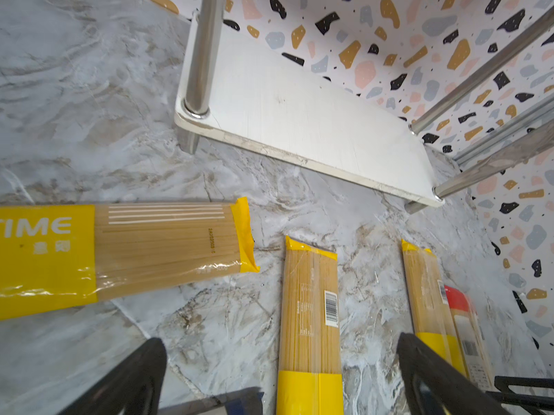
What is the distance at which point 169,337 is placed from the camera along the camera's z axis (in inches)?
8.72

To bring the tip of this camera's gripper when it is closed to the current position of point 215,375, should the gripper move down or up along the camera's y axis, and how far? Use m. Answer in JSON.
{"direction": "down", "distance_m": 0.099}

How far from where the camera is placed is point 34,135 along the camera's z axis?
0.247 metres

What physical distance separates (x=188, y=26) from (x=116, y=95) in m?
0.211

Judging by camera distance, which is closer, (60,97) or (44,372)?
(44,372)

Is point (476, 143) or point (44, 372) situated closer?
point (44, 372)

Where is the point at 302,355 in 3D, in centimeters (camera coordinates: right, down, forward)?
(2.7, 15.0, 24.5)

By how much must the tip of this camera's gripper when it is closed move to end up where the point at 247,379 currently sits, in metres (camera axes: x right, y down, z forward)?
(-0.032, 0.111, 0.143)

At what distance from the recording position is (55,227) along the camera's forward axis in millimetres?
197

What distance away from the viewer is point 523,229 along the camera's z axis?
62.8 cm

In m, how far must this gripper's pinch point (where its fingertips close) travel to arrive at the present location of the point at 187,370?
0.176

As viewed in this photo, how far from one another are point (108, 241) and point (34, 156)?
12.0 centimetres

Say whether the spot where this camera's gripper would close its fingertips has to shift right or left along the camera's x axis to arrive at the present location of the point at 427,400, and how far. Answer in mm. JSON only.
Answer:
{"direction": "right", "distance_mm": 50}

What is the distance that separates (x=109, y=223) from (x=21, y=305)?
78 mm

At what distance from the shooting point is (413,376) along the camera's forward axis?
0.080 meters

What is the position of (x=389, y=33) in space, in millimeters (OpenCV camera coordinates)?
(233, -336, 494)

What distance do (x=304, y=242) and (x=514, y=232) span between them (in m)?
0.704

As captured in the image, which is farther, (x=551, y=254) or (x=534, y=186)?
(x=534, y=186)

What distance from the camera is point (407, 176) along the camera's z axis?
0.429 metres

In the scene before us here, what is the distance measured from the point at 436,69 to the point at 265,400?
0.707m

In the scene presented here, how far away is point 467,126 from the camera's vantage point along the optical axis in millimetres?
701

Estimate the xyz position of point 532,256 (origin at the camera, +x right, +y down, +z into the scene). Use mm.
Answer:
(684, 122, 600)

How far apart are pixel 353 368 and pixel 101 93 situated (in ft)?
1.487

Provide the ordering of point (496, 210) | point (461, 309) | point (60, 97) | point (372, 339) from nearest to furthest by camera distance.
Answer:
1. point (60, 97)
2. point (372, 339)
3. point (461, 309)
4. point (496, 210)

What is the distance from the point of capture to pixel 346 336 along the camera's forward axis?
30.5 cm

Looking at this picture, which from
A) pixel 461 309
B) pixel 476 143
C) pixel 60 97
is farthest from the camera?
pixel 476 143

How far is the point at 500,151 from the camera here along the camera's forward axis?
0.374m
